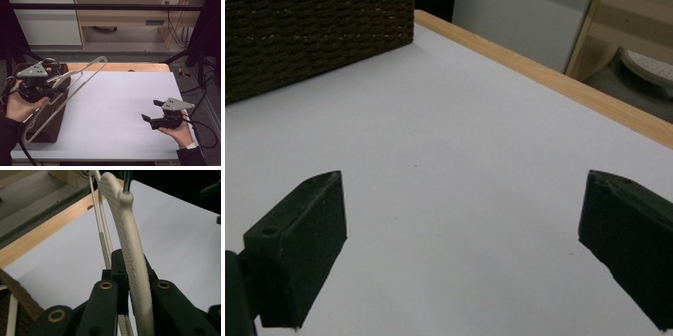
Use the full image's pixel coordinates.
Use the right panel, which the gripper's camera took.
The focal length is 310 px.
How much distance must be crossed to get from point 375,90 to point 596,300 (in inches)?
13.98

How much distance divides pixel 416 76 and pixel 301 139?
0.197m

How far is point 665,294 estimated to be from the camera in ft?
0.238

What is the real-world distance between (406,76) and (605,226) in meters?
0.411

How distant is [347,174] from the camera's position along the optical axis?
0.311 meters

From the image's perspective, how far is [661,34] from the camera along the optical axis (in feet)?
3.912

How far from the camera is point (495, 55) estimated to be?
565 millimetres

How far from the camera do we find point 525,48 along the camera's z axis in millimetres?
1576

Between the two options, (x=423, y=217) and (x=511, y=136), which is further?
(x=511, y=136)

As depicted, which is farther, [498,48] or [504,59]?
[498,48]

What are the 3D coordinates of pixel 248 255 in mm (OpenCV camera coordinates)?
(-43, 19, 63)

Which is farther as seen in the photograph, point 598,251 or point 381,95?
point 381,95

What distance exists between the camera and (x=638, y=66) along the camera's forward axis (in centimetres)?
162.7

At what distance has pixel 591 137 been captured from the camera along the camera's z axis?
384mm

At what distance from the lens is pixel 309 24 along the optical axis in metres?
0.391

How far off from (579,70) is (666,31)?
0.422 metres

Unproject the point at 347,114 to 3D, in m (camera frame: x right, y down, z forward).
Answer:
(-0.129, -0.069, 0.382)

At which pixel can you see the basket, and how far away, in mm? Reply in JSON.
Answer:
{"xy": [280, 48], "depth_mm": 379}
